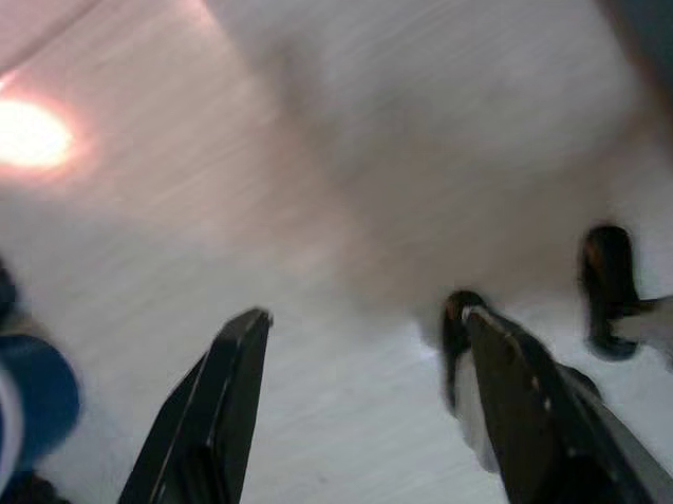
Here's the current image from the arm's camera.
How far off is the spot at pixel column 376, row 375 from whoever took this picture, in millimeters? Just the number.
641
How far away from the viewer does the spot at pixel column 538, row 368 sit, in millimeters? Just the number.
79
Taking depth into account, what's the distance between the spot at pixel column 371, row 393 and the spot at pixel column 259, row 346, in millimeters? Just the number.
580
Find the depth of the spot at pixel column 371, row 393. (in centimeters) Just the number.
64.2
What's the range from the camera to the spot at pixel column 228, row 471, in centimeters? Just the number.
7.6
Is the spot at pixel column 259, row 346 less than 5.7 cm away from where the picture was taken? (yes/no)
No.
